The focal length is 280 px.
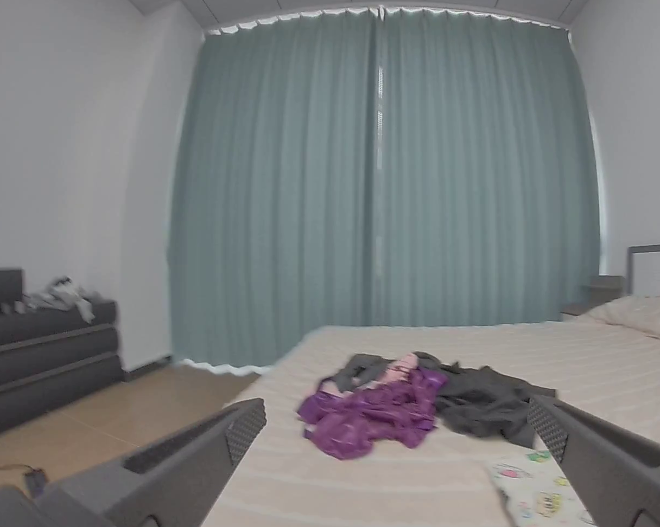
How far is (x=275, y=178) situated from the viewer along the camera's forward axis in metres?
1.96

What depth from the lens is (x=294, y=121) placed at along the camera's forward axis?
193.8 centimetres

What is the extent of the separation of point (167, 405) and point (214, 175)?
5.196 feet

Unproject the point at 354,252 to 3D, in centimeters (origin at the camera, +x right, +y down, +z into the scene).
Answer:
(15.4, -6.9, 183.4)

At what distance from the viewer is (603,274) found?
1.43m

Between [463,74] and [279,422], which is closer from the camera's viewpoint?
[279,422]

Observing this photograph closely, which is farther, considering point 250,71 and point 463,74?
point 250,71

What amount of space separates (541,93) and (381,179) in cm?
147.1

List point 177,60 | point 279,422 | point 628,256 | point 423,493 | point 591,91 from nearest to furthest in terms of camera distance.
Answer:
1. point 423,493
2. point 279,422
3. point 628,256
4. point 591,91
5. point 177,60

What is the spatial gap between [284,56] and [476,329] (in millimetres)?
2408

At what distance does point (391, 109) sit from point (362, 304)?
4.482 ft

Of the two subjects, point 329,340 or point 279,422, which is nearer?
point 279,422

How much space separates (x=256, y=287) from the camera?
1984 mm

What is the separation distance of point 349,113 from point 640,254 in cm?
217.8

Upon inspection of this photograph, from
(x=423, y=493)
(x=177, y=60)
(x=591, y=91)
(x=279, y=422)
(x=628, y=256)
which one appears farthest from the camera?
(x=177, y=60)

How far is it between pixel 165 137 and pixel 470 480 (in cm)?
261.5

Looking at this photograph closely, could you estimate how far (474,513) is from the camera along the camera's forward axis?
0.872 feet

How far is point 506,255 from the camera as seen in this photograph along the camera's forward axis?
1621 millimetres

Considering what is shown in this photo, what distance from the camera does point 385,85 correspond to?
1801 mm

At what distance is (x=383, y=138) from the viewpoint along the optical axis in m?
1.80

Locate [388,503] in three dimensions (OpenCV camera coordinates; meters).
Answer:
(0.065, 0.343, 0.319)

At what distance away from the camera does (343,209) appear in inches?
72.90

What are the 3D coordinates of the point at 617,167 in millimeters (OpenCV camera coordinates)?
(1925, -696, 1226)
